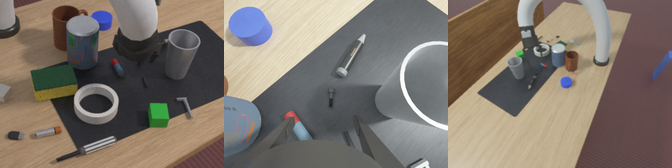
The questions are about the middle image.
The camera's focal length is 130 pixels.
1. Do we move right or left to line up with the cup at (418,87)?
Right.
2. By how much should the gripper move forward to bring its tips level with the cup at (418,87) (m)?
Roughly 0.022 m.
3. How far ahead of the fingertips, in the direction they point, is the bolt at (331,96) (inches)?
Roughly 1.8 in.
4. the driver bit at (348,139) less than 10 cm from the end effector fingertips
Yes.
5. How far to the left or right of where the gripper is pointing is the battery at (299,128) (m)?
0.035 m left.
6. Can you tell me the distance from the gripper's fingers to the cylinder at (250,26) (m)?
Roughly 0.186 m.
